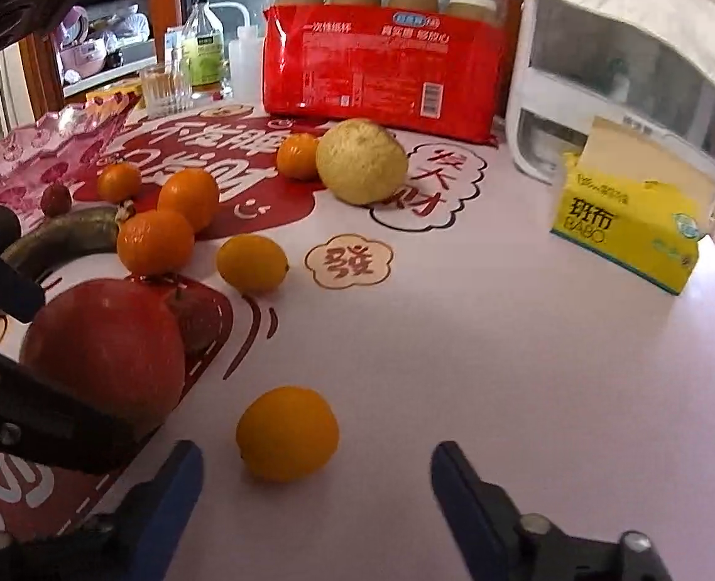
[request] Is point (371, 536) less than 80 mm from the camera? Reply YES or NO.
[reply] NO
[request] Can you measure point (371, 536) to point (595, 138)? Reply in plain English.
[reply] The real-world distance between point (371, 536) and point (595, 138) is approximately 349 mm.
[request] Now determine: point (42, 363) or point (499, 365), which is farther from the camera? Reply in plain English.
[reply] Between point (42, 363) and point (499, 365), the object deeper in the scene is point (499, 365).
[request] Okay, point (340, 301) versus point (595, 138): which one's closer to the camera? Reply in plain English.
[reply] Depth-wise, of point (340, 301) and point (595, 138), the nearer is point (340, 301).
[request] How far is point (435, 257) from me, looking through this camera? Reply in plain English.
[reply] The distance from the camera to point (435, 257) is 237 mm.
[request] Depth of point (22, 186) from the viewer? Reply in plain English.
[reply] The range from the camera to point (22, 186) is 217 mm.
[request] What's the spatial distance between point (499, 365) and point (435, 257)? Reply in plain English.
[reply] The Euclidean distance from point (499, 365) to point (435, 257) measures 86 mm.
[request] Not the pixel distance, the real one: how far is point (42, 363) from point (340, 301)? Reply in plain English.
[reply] Point (42, 363) and point (340, 301) sit about 144 mm from each other.
